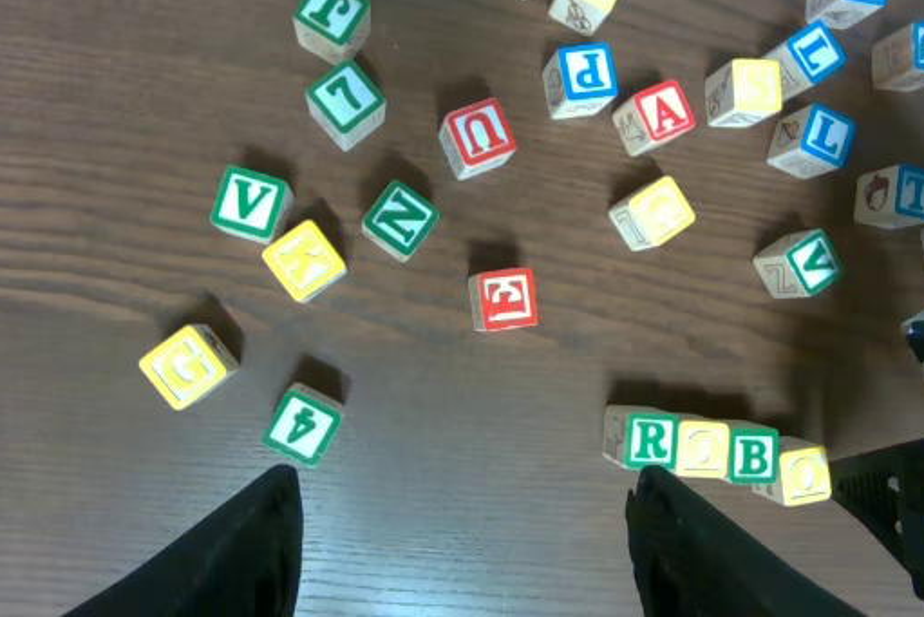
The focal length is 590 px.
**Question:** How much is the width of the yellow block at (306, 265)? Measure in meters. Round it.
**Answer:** 0.03

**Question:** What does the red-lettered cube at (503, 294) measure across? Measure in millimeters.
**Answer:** 33

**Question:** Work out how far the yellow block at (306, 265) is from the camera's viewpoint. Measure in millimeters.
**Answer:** 290

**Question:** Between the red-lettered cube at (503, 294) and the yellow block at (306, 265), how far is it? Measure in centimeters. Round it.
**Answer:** 10

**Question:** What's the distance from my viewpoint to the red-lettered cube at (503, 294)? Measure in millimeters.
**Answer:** 305

